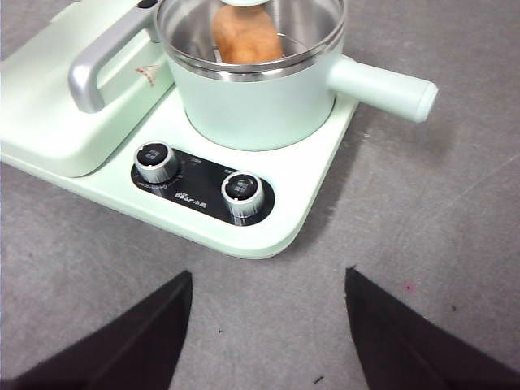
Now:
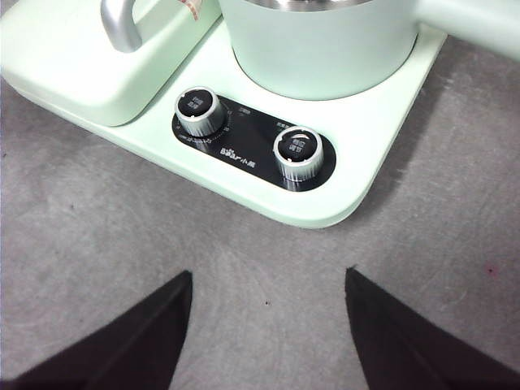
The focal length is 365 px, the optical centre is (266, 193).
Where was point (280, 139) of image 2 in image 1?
[227, 182]
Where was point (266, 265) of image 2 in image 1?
[218, 296]
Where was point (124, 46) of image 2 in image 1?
[88, 108]
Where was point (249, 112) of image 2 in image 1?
[199, 161]
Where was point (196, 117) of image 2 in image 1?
[153, 166]
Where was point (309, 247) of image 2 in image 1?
[256, 278]
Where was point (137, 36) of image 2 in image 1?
[100, 99]
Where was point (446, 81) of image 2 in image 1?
[363, 135]
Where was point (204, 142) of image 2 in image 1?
[160, 188]
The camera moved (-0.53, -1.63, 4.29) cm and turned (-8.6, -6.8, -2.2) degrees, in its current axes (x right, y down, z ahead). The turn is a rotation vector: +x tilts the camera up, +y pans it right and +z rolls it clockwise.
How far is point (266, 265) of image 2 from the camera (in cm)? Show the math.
In image 1: (218, 296)
Lens distortion: small
Without the rotation = (218, 296) rotated by (8.6, 6.8, 2.2) degrees = (260, 237)
Parallax in y = 237 - 265 = -28 px
Pixels from centre = 237 - 193 = 44 px
Depth = (focal length * move down - pixels from centre * move ahead) / parallax = (365 * (-1.63) - 44 * 4.29) / (-28) = (-594.95 - 188.76) / (-28) = -783.71 / (-28) = 28.0 cm
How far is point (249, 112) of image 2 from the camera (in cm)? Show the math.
In image 1: (199, 161)
Lens distortion: small
Without the rotation = (199, 161) rotated by (8.6, 6.8, 2.2) degrees = (244, 104)
Parallax in y = 104 - 112 = -8 px, too small to triangulate
Depth: about 28.7 cm
